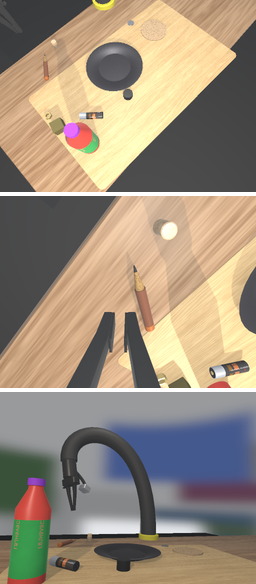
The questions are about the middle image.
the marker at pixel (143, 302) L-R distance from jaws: 2.3 centimeters right
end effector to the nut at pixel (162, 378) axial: 11.2 centimeters
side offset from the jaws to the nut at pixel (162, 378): 6.6 centimeters right
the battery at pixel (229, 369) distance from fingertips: 32.2 centimeters
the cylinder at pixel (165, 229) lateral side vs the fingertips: right
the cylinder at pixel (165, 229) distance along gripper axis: 9.8 centimeters
